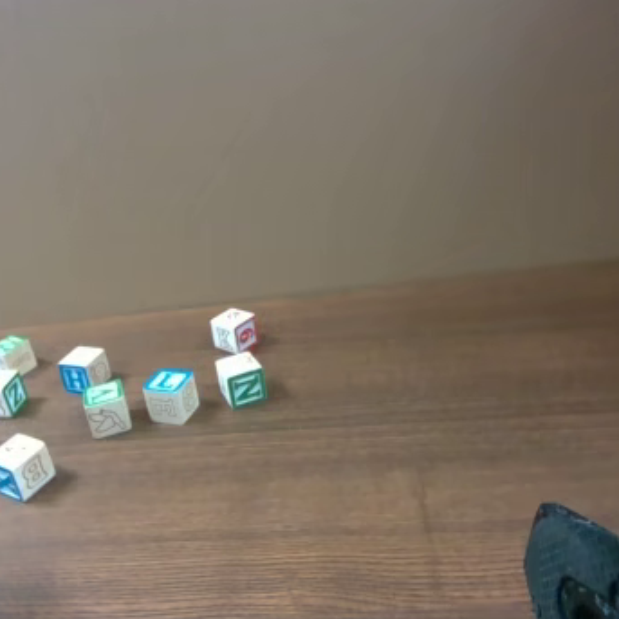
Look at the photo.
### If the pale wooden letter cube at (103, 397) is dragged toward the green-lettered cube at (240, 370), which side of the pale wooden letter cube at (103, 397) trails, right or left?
left

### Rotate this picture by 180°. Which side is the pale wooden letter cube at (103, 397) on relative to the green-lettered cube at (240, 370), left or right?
right

